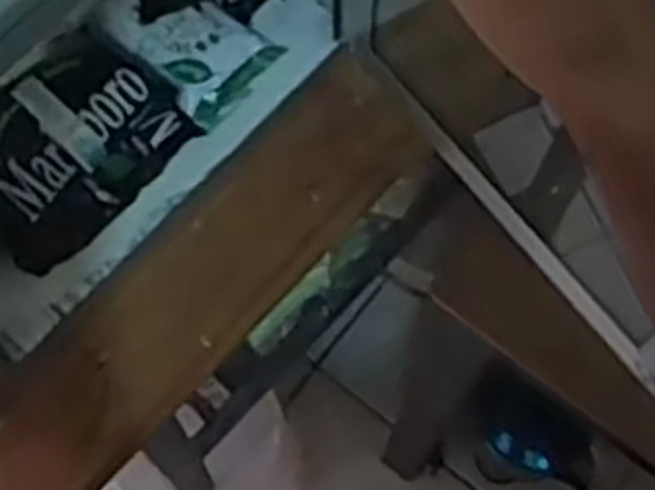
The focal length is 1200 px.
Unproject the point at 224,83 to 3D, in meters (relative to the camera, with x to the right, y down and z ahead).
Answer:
(-0.062, -0.098, 0.721)

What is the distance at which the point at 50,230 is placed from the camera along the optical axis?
66.9cm

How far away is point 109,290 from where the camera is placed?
28.99 inches

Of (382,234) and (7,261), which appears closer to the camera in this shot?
(7,261)

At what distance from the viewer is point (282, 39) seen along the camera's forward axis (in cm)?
74.2

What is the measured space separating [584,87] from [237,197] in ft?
1.51

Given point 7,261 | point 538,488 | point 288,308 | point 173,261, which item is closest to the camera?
point 7,261

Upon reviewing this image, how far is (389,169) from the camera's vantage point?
0.76m

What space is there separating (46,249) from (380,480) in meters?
0.90

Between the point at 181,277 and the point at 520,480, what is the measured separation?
0.84 m

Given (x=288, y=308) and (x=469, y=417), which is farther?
(x=469, y=417)

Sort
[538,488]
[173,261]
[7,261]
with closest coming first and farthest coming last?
[7,261] < [173,261] < [538,488]

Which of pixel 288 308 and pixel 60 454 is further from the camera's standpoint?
pixel 288 308

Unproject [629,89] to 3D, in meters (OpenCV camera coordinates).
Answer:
(0.080, -0.041, 0.321)

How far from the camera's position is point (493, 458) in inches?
58.08

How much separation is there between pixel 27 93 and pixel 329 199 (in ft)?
0.66

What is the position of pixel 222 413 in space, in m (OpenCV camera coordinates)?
(-0.100, 0.161, 1.142)

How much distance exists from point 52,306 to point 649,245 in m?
0.41

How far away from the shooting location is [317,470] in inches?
58.75

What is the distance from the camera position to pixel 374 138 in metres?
0.76

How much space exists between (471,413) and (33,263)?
2.968ft

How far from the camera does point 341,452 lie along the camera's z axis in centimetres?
149.3

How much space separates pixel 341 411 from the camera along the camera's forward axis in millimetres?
1493
